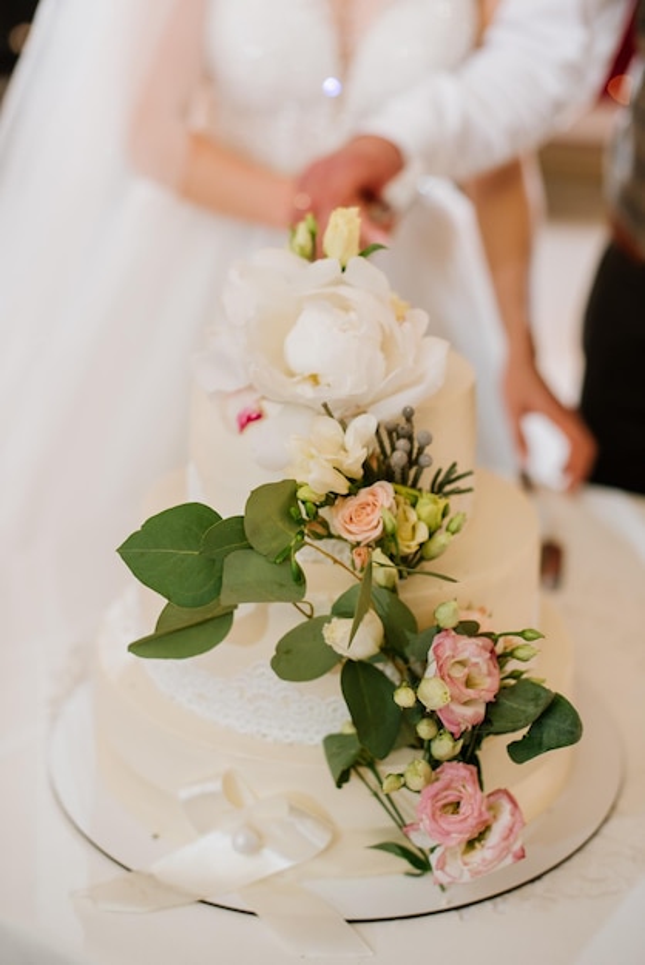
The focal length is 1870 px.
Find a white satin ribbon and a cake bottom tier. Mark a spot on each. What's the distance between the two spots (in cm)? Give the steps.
White satin ribbon: pixel (243, 868), depth ≈ 106.6 cm
Cake bottom tier: pixel (287, 769), depth ≈ 107.4 cm
Offset across the image ≈ 6.0 cm
Depth offset = 107.4 - 106.6 = 0.8 cm
Total distance = √(offset across the image² + depth offset²) = √(6.0² + 0.8²) = 6.1 cm
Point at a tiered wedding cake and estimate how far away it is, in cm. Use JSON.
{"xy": [395, 560], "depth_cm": 100.7}
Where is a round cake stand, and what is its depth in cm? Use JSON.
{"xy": [351, 893], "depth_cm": 106.4}
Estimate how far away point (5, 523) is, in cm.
149.0
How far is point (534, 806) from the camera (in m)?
1.13
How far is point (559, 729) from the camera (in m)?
0.99
